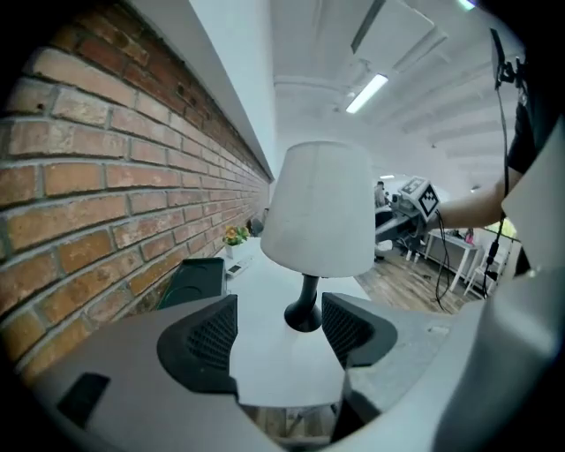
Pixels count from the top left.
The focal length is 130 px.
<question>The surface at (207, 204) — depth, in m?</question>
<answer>The surface at (207, 204) sits about 0.53 metres away.</answer>
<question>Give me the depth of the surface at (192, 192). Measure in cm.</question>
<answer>The depth is 42 centimetres.</answer>
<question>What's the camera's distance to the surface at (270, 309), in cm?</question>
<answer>32 centimetres or so.</answer>
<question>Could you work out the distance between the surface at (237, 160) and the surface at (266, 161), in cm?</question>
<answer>Looks like 74 centimetres.</answer>
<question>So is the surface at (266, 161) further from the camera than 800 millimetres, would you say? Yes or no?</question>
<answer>yes</answer>
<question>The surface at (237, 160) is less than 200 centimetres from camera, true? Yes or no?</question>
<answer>yes</answer>
